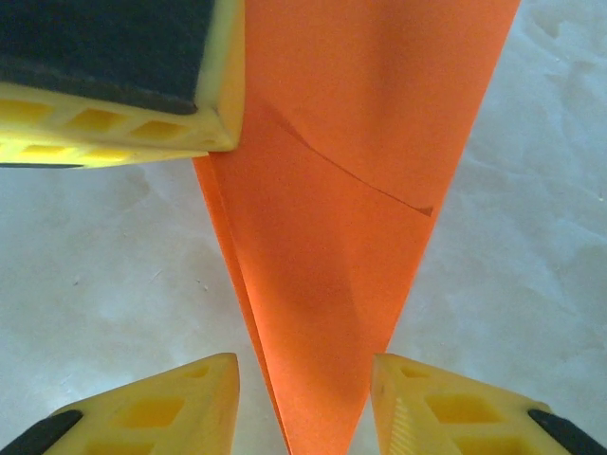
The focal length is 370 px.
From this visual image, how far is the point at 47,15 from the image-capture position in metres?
0.041

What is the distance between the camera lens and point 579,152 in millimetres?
132

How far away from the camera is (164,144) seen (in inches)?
3.02

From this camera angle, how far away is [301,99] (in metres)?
0.125

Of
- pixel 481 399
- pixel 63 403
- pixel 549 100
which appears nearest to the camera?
pixel 481 399

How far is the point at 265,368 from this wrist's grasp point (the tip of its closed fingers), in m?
0.025

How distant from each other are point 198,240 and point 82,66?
0.277ft

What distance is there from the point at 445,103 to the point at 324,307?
0.274 ft

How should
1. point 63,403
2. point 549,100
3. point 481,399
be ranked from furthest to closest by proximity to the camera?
1. point 549,100
2. point 63,403
3. point 481,399

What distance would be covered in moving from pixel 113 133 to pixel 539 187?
132 mm

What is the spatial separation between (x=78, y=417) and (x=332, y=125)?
0.103m

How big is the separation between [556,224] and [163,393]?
0.131 meters

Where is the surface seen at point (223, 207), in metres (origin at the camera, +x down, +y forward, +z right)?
(-0.008, 0.120, -0.026)

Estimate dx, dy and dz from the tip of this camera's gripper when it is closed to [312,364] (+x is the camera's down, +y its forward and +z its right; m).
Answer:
(0.005, 0.021, 0.002)

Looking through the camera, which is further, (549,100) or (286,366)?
(549,100)

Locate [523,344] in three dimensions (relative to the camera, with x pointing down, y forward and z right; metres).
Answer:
(0.036, 0.119, 0.070)

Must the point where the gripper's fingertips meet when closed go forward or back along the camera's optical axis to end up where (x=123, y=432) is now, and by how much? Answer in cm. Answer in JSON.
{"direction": "back", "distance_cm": 3.5}

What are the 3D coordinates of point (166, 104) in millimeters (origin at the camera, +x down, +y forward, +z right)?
(-19, 55, -20)

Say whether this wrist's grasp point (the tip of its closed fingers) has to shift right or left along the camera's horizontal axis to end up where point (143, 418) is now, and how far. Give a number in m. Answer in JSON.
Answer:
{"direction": "left", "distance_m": 0.031}

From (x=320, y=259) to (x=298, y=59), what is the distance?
68 millimetres

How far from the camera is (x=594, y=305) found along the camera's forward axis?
121 millimetres

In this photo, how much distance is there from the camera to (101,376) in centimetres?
11.5

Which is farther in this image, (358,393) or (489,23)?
(489,23)

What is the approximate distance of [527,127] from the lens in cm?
13.4

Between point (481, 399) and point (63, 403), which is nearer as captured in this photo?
point (481, 399)

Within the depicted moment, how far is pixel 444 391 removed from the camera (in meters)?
0.071

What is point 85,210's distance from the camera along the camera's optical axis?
0.411ft
